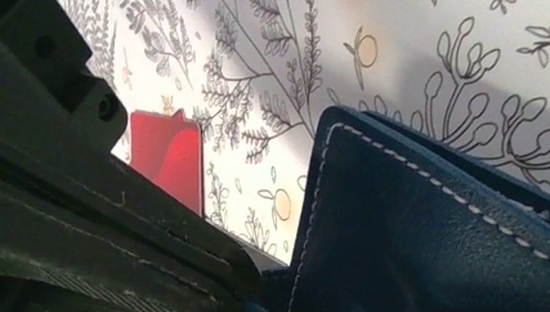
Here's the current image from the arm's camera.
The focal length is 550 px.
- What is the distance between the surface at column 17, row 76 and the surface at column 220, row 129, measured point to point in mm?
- 95 mm
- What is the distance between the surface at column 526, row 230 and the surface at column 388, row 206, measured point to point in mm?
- 26 mm
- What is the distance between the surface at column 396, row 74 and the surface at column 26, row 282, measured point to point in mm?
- 92 mm
